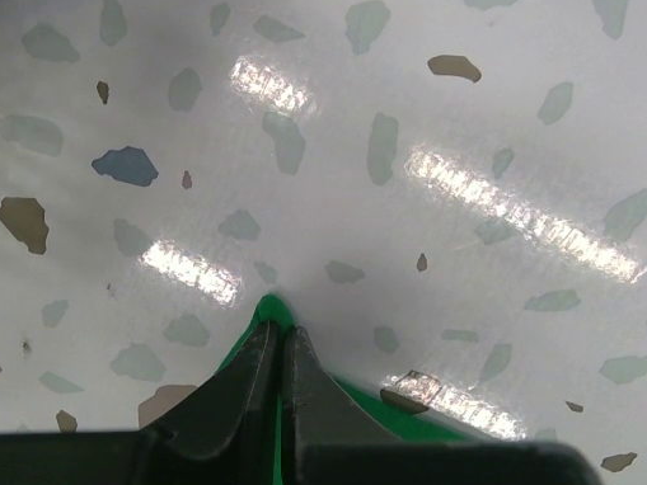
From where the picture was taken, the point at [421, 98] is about 13.5cm away.
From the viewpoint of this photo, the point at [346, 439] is 7.1cm away.
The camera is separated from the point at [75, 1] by 13.7cm.
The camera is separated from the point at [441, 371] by 15.1cm.
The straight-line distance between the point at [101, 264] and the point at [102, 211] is 1.7cm.
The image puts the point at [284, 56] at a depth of 13.6cm.
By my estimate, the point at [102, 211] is 14.9cm from the camera.
